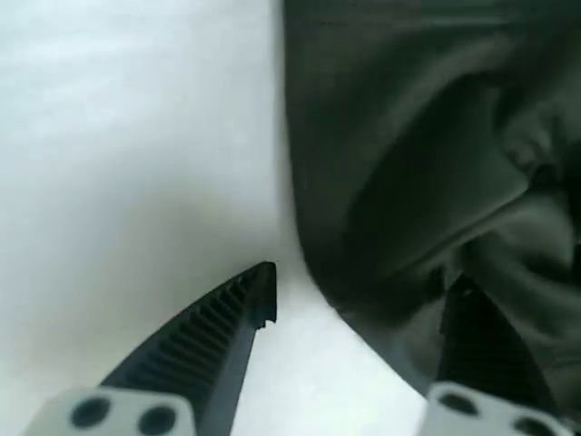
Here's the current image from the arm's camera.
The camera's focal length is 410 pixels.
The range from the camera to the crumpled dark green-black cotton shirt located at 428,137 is 4.7 in.
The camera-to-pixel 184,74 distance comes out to 4.3 in.
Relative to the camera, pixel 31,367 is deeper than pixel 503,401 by 1.2 in.
